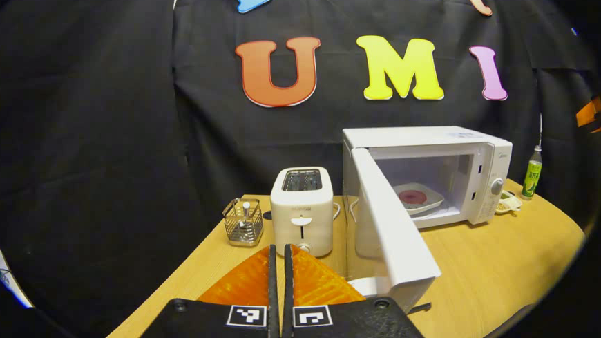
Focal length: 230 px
Q: Give the depth of the point at (262, 40) relative to the camera.
A: It's about 64.8 cm away.
Q: Give the depth of the point at (173, 105) relative to the camera.
A: It's about 64.2 cm away.
Q: Give the depth of the point at (213, 132) relative to the camera.
A: It's about 72.0 cm away.
Q: Give the depth of the point at (421, 97) relative to the camera.
A: It's about 69.0 cm away.
Q: Give the depth of the point at (378, 292) relative to the camera.
A: It's about 11.9 cm away.
